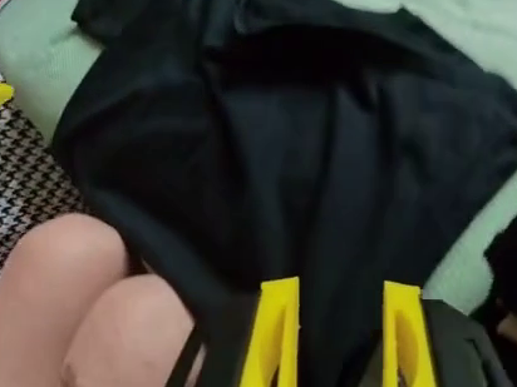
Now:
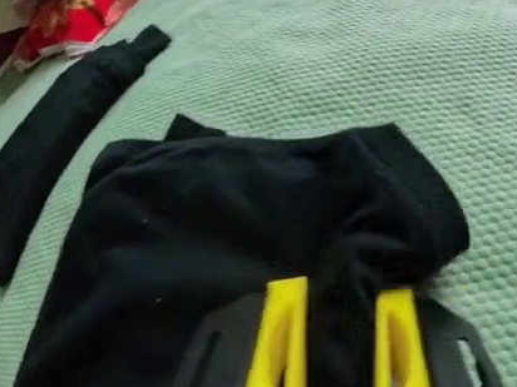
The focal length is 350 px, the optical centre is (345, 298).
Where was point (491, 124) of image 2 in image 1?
[472, 16]
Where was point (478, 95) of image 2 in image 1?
[470, 3]
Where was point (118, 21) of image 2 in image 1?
out of view
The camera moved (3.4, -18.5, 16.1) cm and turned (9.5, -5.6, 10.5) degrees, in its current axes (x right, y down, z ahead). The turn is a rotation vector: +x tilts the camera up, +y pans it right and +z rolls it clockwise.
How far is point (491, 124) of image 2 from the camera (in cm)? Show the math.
In image 1: (472, 16)
Lens distortion: too large to triangulate
Depth ≈ 17.8 cm
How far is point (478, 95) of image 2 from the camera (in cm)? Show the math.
In image 1: (470, 3)
Lens distortion: too large to triangulate
Depth ≈ 18.7 cm
